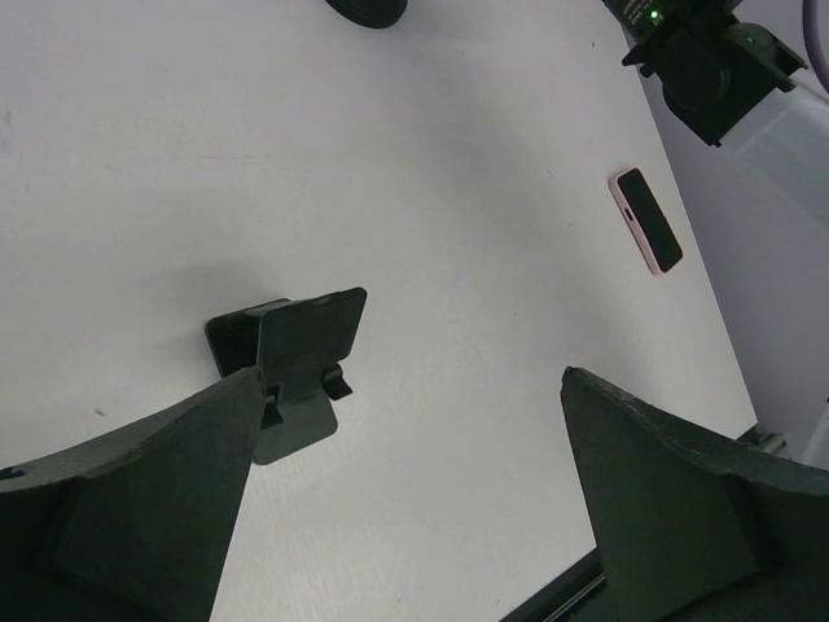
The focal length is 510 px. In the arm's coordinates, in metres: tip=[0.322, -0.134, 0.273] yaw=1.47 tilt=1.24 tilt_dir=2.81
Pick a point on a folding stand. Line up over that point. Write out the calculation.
Folding stand: pixel (292, 368)
Spot straight below the gripper: (214, 430)
Gap right in the image ≈ 0.026 m
Gap up in the image ≈ 0.035 m
Image right, in the arm's axes = (cos(yaw), sin(yaw)) = (cos(1.47), sin(1.47)) = (0.101, 0.995)
Image up, in the arm's axes = (-sin(yaw), cos(yaw)) = (-0.995, 0.101)
Move = gap right × image right + gap up × image up = 0.026 × (0.101, 0.995) + 0.035 × (-0.995, 0.101) = (-0.032, 0.029) m
Goal = tip + move = (0.322, -0.134) + (-0.032, 0.029) = (0.290, -0.105) m
Length of the move = √((-0.032)² + 0.029²) = 0.043 m
Lined up before moving (within 0.02 m)? 0.043 ≥ 0.02, so no
